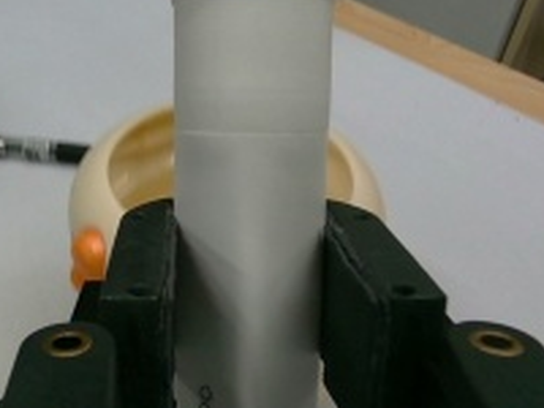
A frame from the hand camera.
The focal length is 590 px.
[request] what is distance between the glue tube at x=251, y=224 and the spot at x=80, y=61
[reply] Roughly 37.6 cm
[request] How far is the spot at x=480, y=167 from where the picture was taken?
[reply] Roughly 37.6 cm
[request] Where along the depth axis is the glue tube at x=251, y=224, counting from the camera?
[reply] Roughly 8.7 cm
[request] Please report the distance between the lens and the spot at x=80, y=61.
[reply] Roughly 42.0 cm
